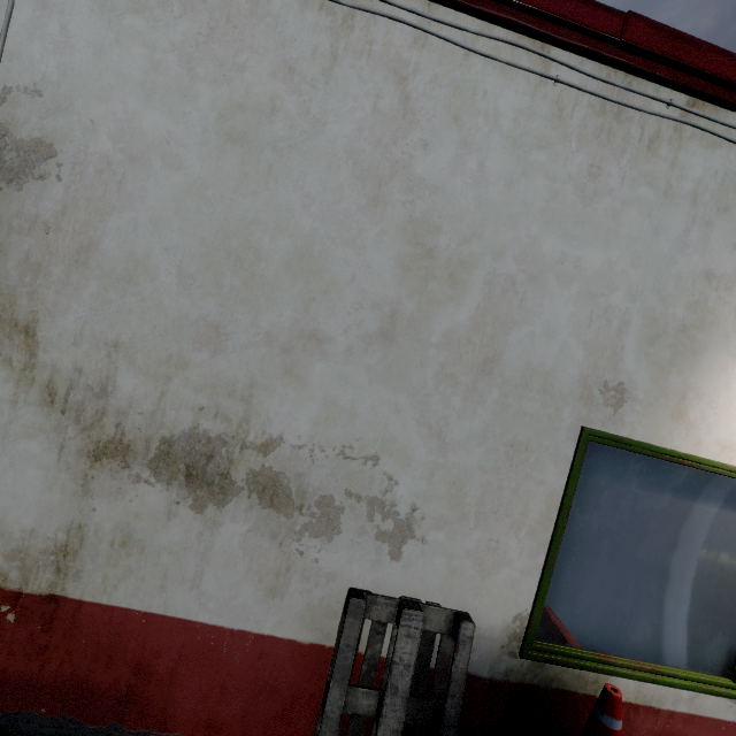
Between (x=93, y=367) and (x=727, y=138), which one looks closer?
(x=93, y=367)

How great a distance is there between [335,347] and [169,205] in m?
1.27

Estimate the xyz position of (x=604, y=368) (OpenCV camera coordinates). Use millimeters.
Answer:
(1555, 4, 2422)

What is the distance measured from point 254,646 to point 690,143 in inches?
168

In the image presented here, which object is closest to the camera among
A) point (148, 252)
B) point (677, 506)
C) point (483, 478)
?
point (148, 252)

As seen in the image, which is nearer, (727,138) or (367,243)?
(367,243)

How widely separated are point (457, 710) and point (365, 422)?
1782mm

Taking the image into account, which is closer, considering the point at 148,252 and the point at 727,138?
the point at 148,252

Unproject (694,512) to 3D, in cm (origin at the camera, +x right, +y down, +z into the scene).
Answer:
(229, 101, 258)

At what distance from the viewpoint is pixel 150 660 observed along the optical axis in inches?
88.4

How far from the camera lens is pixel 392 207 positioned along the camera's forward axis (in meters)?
2.26

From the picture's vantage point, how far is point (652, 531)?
8.39ft

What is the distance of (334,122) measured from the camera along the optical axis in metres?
2.21

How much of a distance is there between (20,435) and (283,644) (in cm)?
201

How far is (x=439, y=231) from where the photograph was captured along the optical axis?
2.29 meters

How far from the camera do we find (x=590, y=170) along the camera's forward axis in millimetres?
2359

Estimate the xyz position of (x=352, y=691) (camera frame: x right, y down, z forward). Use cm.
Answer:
(-9, 195, 222)

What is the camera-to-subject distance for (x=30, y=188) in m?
2.08

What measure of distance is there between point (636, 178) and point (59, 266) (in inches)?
141

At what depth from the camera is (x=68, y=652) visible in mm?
2199

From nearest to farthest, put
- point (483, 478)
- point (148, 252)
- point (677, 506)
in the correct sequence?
point (148, 252) < point (483, 478) < point (677, 506)

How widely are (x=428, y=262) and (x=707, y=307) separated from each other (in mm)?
1928

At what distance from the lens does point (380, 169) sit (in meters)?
2.25
